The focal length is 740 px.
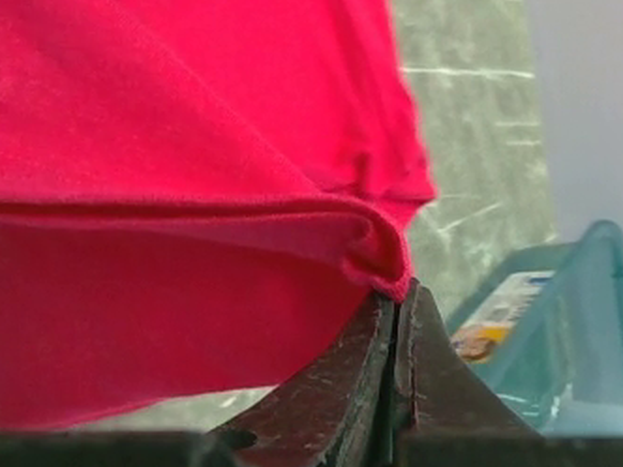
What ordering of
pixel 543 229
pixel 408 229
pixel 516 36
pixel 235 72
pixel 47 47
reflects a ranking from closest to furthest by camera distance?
pixel 47 47
pixel 235 72
pixel 408 229
pixel 516 36
pixel 543 229

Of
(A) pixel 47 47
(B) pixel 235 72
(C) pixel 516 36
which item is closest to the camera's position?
(A) pixel 47 47

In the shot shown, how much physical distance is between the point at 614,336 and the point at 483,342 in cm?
24.1

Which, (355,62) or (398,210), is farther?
(398,210)

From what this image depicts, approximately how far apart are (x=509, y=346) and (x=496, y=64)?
255 millimetres

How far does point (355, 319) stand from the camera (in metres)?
0.123

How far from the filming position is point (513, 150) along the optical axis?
633 mm

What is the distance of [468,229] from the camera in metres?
0.575

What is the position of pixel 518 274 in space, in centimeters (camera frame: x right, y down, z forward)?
(16.5, 3.3, 57.4)

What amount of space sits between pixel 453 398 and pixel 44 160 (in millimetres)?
178

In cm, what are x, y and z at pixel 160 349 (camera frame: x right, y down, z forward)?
(-4.3, 3.4, 22.5)

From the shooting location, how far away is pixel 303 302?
0.616 feet

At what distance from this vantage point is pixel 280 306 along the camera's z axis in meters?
0.193

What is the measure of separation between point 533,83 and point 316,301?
54.0cm

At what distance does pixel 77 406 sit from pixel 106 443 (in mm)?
223

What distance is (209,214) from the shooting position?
169 mm

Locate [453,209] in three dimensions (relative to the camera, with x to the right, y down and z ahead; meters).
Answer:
(0.109, -0.019, 0.559)

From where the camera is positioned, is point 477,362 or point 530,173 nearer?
point 477,362

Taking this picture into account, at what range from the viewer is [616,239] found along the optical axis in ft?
1.990

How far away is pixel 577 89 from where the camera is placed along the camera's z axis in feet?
2.098

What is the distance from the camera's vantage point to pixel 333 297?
179 mm

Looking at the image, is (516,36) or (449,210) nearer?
(449,210)
